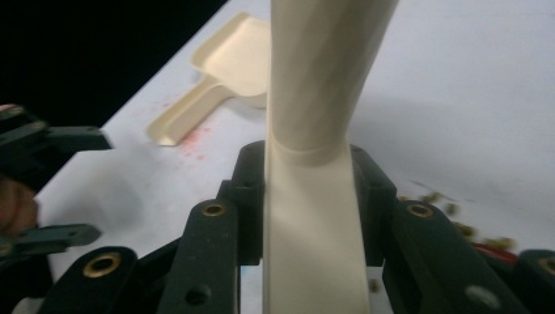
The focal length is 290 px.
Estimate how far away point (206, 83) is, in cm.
28.4
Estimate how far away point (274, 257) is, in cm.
7.6
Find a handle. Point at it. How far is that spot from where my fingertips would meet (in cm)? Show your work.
Where the fingertips would meet: at (299, 173), depth ≈ 11.2 cm
Handle: at (172, 126), depth ≈ 26.0 cm
Forward = object depth - fingertip depth = 26.0 - 11.2 = 14.8 cm
Right of the fingertips ≈ -10.5 cm
Down from the fingertips ≈ -3.4 cm
Total distance = √(forward² + right² + down²) = √(14.8² + (-10.5)² + (-3.4)²) = 18.5 cm
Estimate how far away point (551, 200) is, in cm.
11.8
